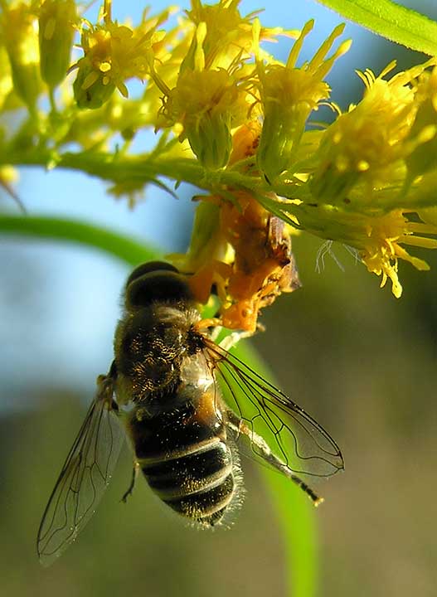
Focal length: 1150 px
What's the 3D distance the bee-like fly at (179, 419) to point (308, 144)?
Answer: About 15 mm.
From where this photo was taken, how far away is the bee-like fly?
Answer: About 52 mm.
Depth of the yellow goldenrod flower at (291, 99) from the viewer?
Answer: About 42 mm.
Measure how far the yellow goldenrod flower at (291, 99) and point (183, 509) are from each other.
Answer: About 21 mm.
